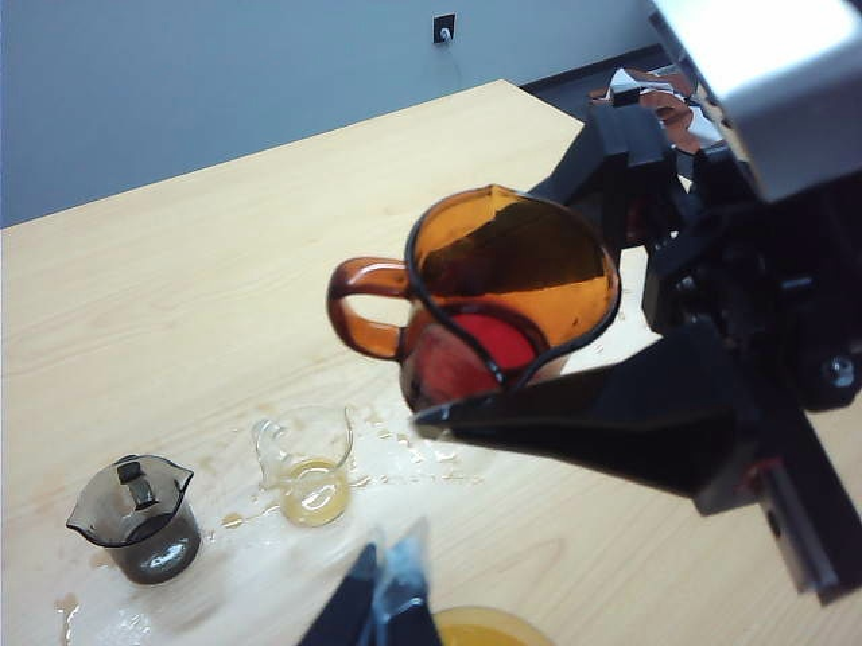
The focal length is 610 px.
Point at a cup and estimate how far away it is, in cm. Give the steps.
Pixel: (507, 276)
Edges: (385, 359), (592, 228)
Size in the image = √((592 - 385)² + (359 - 228)²) = 245 px
Actual size ≈ 7.4 cm
Depth = focal length × actual size / size in the image = 610 × 7.4 / 245 = 18.4 cm
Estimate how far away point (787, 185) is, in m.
0.116
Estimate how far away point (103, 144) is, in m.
1.691
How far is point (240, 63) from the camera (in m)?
1.811
